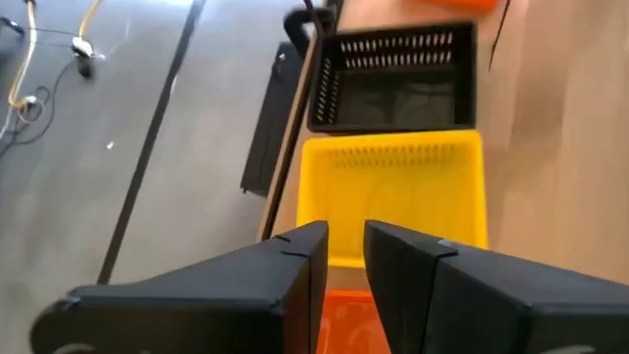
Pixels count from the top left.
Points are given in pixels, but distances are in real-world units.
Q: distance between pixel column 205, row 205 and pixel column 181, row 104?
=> Roughly 0.6 m
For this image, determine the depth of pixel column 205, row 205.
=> Roughly 1.5 m
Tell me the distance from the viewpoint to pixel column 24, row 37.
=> Roughly 2.4 m
